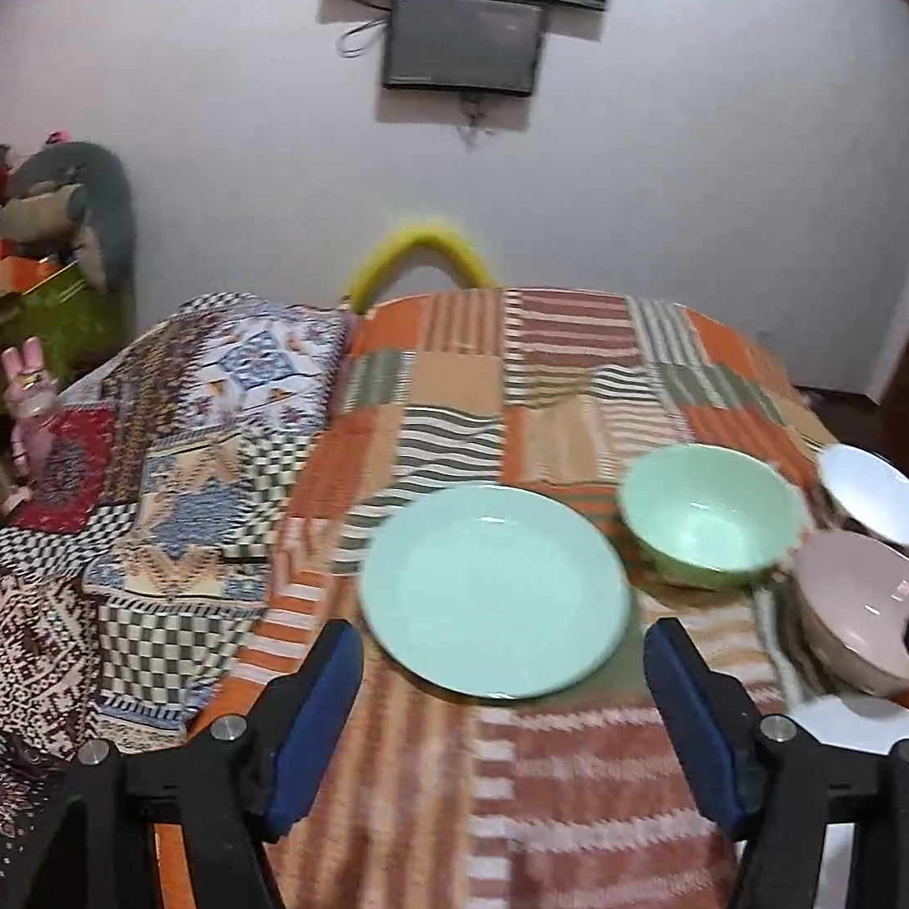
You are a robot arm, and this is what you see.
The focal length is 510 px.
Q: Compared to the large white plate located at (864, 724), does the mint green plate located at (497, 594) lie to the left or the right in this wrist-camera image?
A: Left.
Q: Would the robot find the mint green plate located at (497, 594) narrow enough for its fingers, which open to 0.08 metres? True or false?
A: False.
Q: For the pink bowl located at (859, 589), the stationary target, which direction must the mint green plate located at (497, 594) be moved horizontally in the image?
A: Right.
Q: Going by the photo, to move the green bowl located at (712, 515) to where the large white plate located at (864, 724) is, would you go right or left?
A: Right.
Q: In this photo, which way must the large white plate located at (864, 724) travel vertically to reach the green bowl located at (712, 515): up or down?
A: Up.
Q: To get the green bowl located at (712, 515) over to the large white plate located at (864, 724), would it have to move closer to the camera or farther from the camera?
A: Closer.
